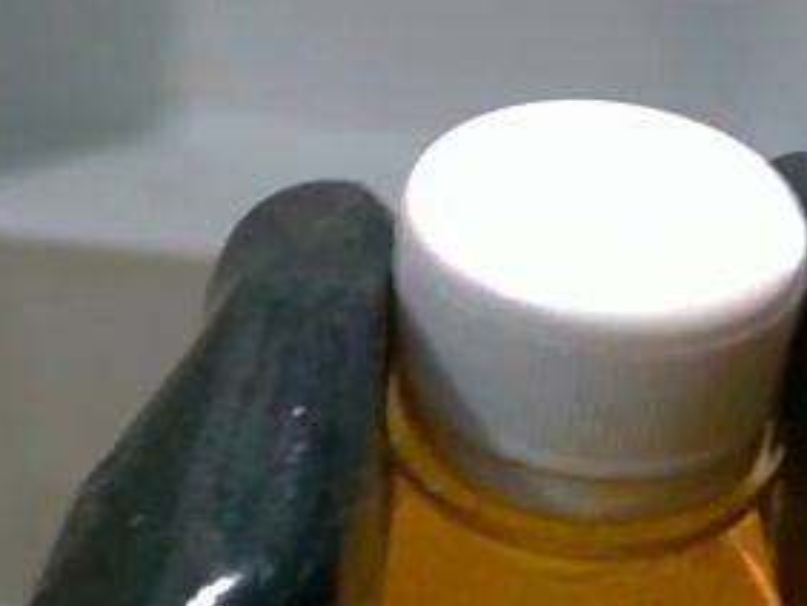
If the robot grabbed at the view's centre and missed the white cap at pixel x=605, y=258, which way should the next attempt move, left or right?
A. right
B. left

A

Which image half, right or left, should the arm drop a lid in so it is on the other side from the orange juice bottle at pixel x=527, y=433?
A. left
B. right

A

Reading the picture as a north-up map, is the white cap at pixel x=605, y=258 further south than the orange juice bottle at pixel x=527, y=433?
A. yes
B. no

B

